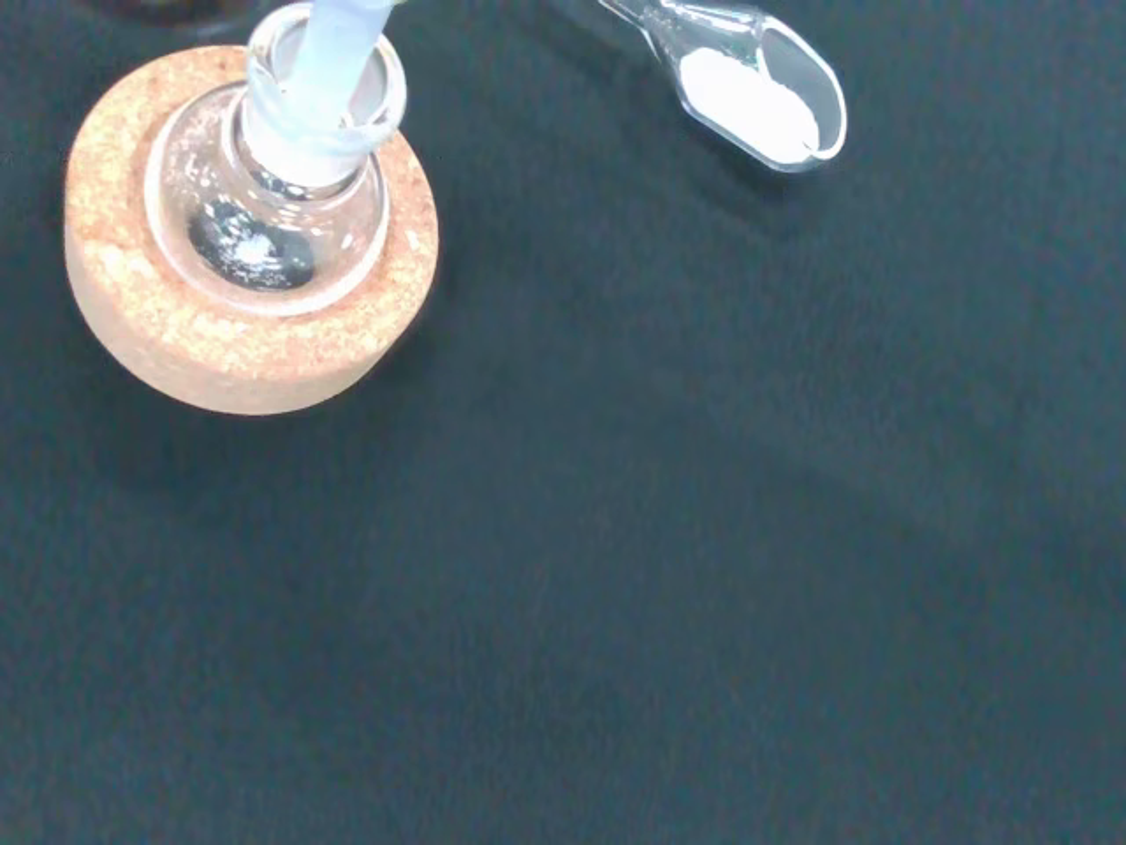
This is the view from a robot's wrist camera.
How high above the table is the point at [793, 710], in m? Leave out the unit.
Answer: 0.000
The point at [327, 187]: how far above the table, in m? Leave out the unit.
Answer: 0.050
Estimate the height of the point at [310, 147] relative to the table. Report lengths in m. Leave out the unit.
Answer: 0.064
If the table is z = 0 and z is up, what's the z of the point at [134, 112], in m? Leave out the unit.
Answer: 0.031
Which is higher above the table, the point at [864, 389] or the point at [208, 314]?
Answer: point at [208, 314]
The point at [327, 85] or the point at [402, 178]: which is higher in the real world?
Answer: point at [327, 85]
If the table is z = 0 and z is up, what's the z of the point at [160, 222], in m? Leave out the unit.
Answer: 0.032
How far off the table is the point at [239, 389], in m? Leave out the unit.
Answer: 0.021
